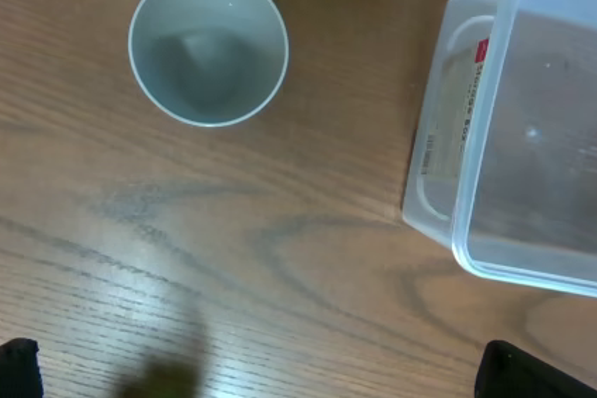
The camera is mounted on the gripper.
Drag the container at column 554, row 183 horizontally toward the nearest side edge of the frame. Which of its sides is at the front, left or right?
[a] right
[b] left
a
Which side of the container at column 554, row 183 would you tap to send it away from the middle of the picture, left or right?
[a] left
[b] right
a
